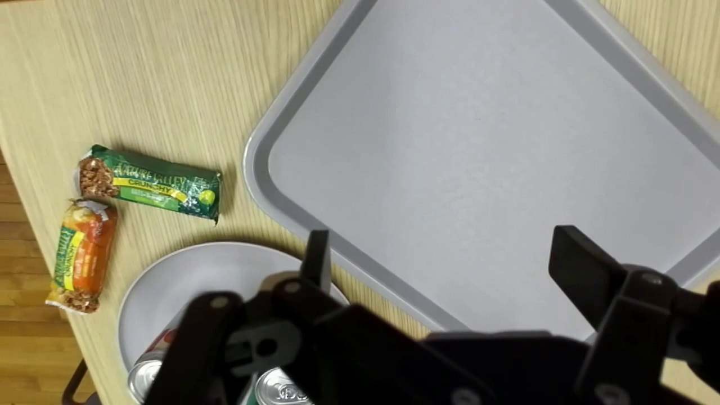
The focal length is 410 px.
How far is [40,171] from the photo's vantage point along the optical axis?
39.5cm

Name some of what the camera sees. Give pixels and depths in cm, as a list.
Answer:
- grey tray (478,141): 36.7 cm
- green granola bar (152,183): 36.7 cm

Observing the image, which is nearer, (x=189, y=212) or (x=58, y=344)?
(x=189, y=212)

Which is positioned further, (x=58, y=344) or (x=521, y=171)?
(x=58, y=344)

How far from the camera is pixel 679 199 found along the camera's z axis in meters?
0.38

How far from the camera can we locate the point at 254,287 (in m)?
0.42

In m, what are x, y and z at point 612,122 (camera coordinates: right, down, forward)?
(0.216, -0.069, 0.357)

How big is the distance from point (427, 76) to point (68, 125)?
0.33m

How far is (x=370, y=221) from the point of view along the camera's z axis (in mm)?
396

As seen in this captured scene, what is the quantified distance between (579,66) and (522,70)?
0.05 m

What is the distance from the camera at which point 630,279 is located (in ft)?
0.39

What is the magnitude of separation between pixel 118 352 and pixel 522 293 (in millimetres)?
435

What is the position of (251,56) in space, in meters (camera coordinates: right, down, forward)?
(-0.096, -0.125, 0.353)

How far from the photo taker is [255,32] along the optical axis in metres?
0.35

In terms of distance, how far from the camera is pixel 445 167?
37.5cm

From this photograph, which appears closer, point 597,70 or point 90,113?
point 597,70

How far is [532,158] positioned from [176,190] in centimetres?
32.0

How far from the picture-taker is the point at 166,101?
0.37m
